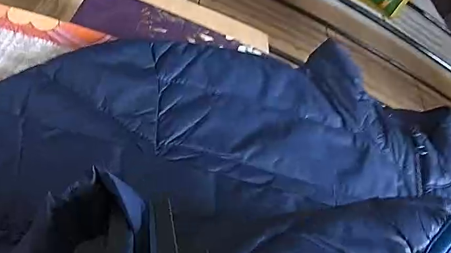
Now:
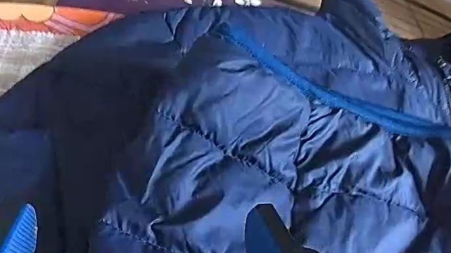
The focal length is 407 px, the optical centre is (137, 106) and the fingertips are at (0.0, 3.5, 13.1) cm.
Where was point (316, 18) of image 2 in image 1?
[296, 70]
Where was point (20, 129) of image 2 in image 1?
[1, 113]
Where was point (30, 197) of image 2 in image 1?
out of view
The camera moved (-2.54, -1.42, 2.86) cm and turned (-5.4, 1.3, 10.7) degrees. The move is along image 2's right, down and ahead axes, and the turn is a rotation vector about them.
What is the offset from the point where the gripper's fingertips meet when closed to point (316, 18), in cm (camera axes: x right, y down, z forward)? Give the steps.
Match in image 1: (296, 70)
Lens distortion: too large to triangulate
Depth: about 28.6 cm
Right of the camera: about 13.7 cm
Down from the camera: about -6.8 cm
Offset = (right, down, depth) - fingertips = (13.7, -6.8, 28.6) - (0.0, 3.5, 13.1) = (13.7, -10.3, 15.5) cm
Would the fingertips close on that exact spot? no
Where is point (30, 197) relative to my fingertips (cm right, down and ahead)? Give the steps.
Match in image 1: out of view, so can't triangulate
Depth: about 17.8 cm
Right of the camera: about -4.9 cm
Down from the camera: about 4.2 cm
Offset = (right, down, depth) - fingertips = (-4.9, 4.2, 17.8) - (0.0, 3.5, 13.1) = (-4.9, 0.7, 4.7) cm
Would the fingertips close on that exact spot? no
